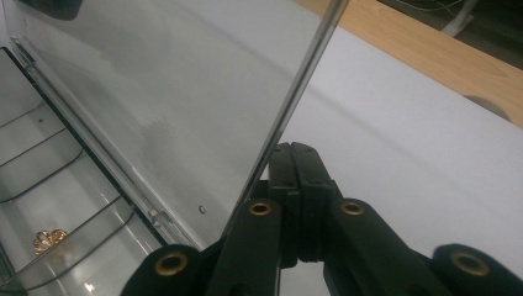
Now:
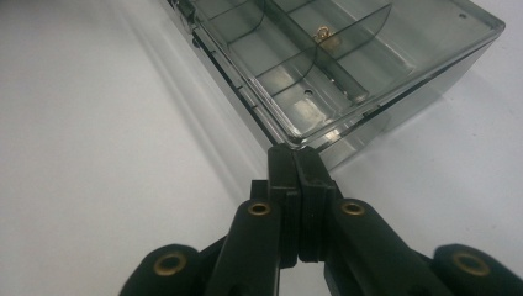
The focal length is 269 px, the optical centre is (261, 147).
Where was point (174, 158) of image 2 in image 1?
out of view
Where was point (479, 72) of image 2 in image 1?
hidden
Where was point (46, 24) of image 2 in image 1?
out of view
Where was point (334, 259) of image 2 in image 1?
on the gripper
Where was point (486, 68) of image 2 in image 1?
hidden
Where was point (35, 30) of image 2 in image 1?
out of view
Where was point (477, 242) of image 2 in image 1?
out of view
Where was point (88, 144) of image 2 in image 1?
out of view
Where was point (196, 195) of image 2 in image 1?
out of view
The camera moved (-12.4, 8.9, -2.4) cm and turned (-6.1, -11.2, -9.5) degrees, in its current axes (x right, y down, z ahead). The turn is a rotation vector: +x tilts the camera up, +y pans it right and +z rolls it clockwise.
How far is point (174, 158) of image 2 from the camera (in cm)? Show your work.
Same point in image 1: out of view, so can't triangulate
Depth ≈ 16.1 cm
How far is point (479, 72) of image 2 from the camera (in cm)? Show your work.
Same point in image 1: hidden, so can't triangulate
Depth ≈ 17.2 cm
